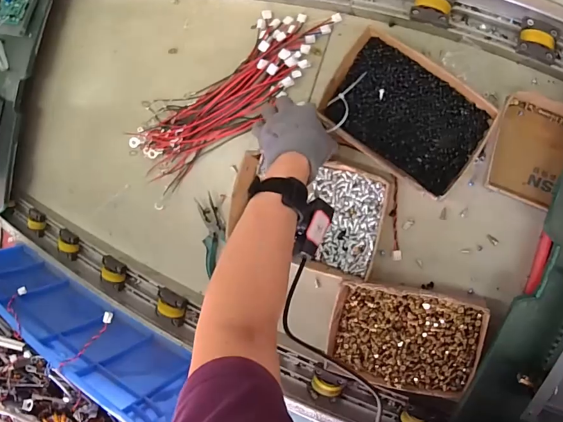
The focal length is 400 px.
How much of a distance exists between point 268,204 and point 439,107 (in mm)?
270

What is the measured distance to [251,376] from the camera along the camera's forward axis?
0.858ft

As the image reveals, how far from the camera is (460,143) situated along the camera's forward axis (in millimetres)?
477

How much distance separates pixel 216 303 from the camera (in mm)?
324

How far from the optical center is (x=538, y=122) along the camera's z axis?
44.3 cm

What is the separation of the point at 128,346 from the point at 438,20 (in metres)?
0.654

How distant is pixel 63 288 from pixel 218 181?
1.288ft

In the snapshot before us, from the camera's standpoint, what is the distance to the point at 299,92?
57.1 cm

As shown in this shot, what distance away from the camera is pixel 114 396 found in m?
0.443

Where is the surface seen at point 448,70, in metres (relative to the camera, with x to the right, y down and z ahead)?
(0.224, -0.194, 0.478)

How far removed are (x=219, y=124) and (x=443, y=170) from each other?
350 millimetres

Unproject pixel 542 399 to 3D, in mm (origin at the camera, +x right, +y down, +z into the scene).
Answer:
(296, 215, 341)

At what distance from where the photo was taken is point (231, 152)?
63.0cm

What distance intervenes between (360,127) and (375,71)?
0.267 ft

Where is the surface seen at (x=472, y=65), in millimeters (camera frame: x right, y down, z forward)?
(255, -199, 462)

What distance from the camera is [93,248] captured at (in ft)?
2.505

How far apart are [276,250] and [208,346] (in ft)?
0.395

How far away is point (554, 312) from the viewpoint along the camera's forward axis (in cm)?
39.0
